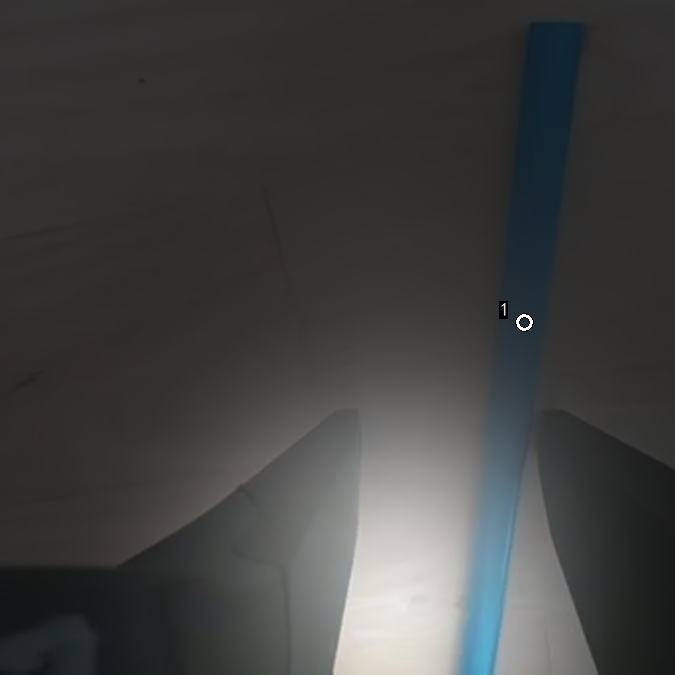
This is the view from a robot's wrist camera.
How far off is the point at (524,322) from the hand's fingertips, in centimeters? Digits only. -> 2.5
